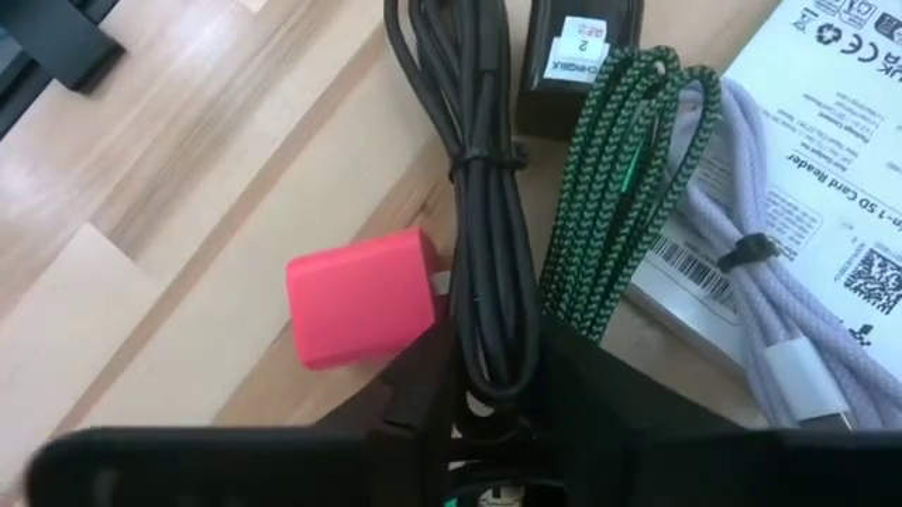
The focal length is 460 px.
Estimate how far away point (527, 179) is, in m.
0.153
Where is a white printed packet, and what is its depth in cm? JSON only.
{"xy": [832, 211], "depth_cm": 12.6}
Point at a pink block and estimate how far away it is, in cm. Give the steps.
Position in the image: (362, 297)
Endpoints: (292, 321), (433, 284)
Size in pixels = √((433 − 292)² + (321 − 284)²) = 146 px
Physical size ≈ 3.8 cm
Distance from the camera = focal length × physical size ÷ size in pixels = 460 × 3.8 ÷ 146 = 12.0 cm
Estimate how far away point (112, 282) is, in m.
0.166
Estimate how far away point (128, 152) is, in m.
0.174
